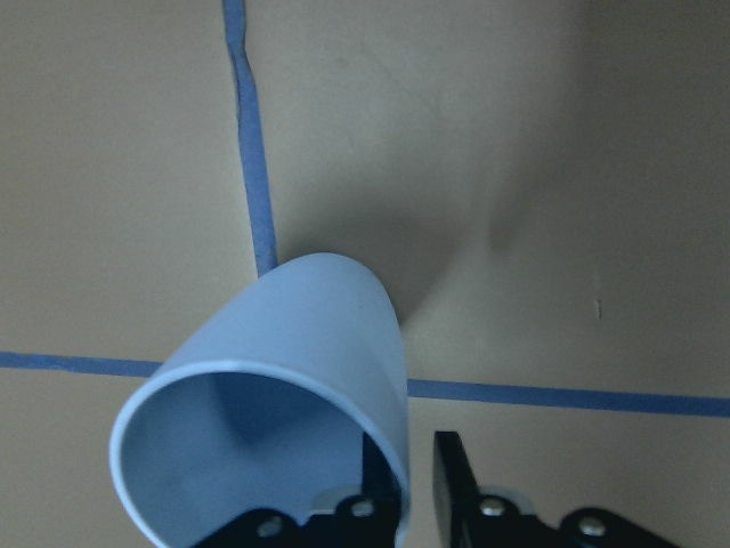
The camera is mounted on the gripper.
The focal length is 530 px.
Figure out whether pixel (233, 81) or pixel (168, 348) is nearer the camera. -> pixel (233, 81)
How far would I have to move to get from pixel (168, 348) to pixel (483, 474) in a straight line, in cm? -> 16.8 cm
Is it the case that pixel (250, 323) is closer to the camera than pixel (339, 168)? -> yep
